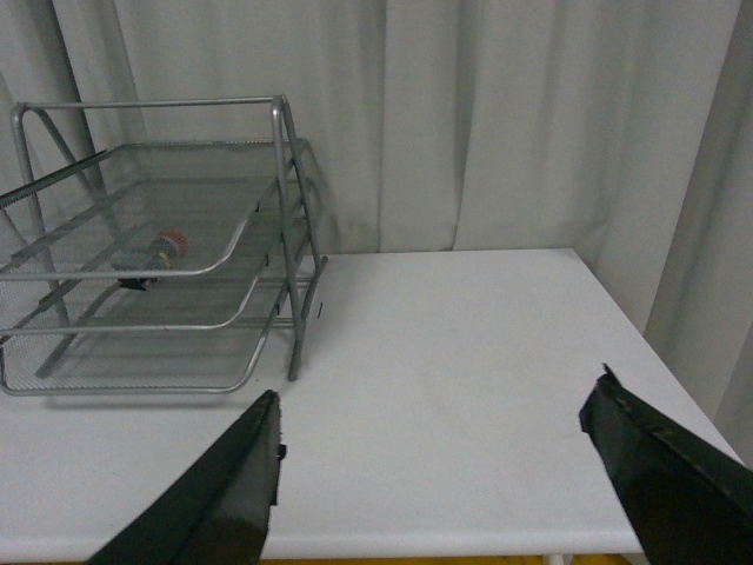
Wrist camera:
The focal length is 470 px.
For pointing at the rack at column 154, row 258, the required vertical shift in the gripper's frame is down.
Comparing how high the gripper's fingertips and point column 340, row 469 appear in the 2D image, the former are higher.
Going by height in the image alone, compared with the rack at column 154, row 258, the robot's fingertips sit lower.
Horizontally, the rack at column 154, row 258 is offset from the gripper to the left.
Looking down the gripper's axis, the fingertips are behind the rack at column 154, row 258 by 0.318 meters.
